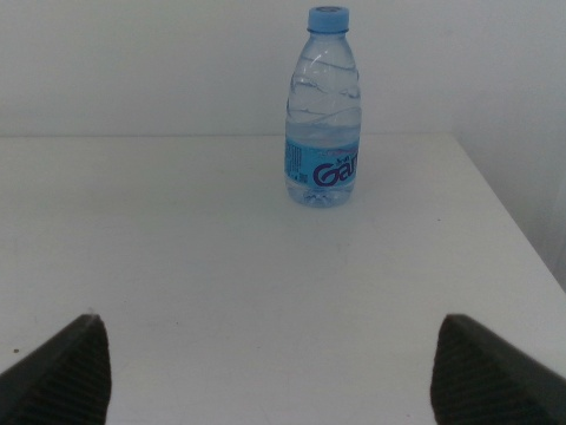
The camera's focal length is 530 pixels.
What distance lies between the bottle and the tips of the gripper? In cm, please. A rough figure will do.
35
